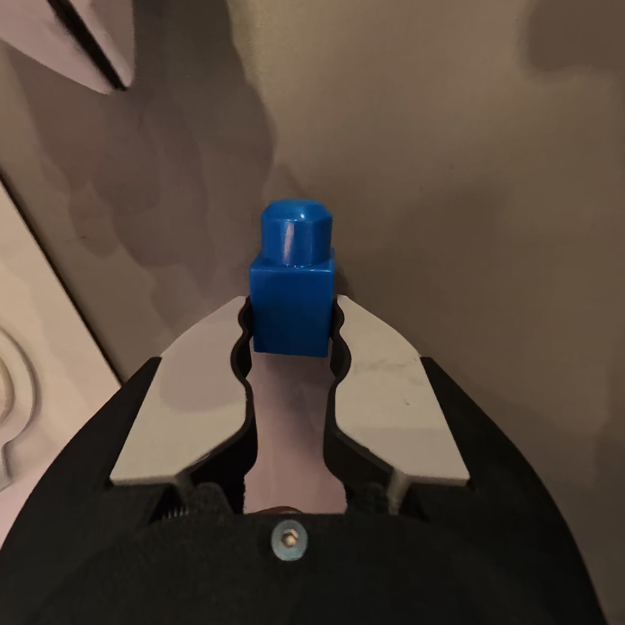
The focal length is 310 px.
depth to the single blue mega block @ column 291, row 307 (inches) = 5
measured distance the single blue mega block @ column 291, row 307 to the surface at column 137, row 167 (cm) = 11
